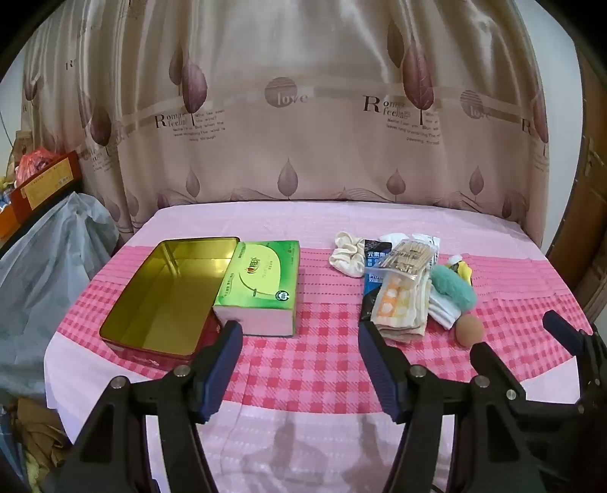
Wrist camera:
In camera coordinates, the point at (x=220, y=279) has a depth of 380 mm.
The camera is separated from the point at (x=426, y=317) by 253 mm.
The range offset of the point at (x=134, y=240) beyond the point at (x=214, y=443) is 336 mm.
